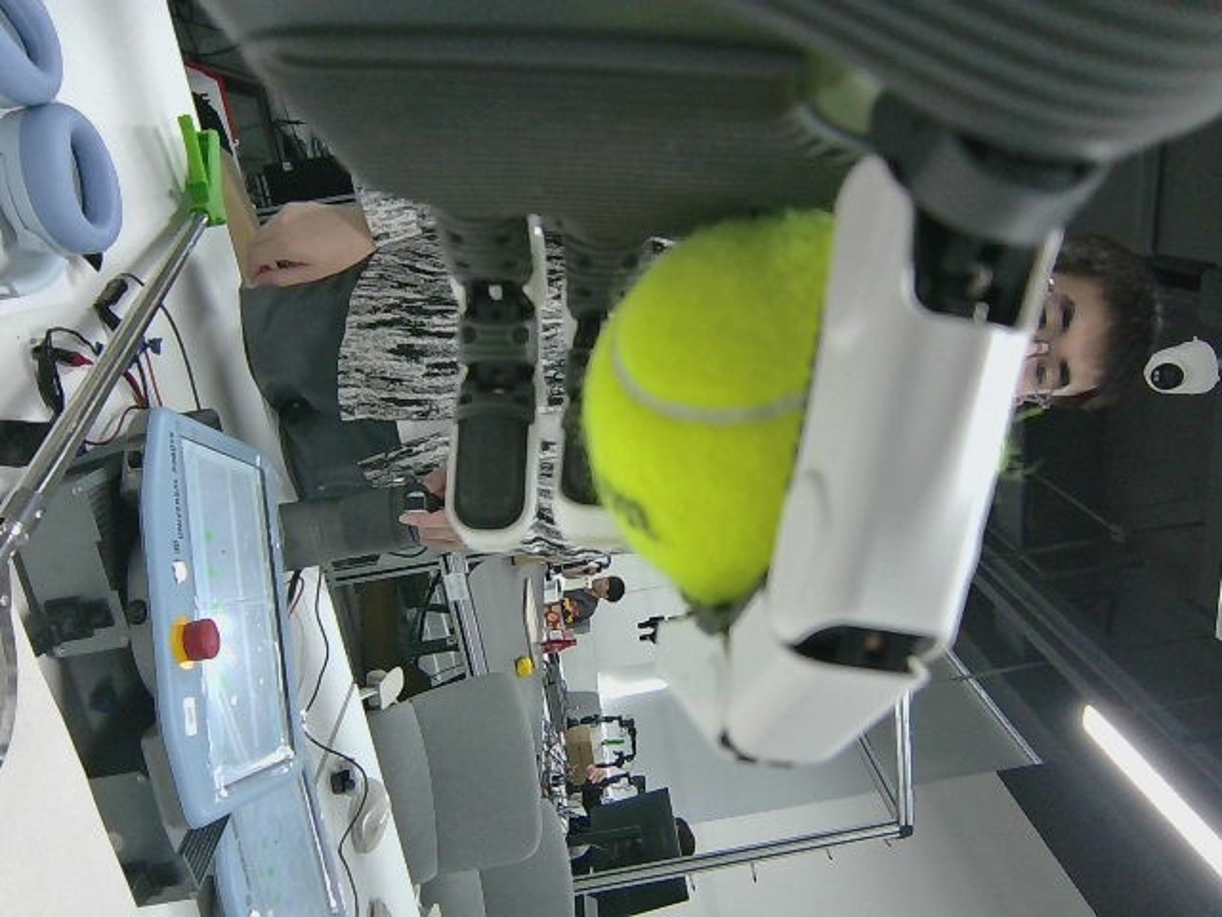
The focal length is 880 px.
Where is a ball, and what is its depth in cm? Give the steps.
Location: (697, 381)
Edges: (665, 572), (725, 222)
Size in pixels = sqrt((725 - 665)^2 + (572 - 222)^2) = 355 px
True size ≈ 4.1 cm
Distance from the camera = focal length * true size / size in pixels = 880 * 4.1 / 355 = 10.2 cm
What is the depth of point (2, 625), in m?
0.453
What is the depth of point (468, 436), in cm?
18.0
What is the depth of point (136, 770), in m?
0.605
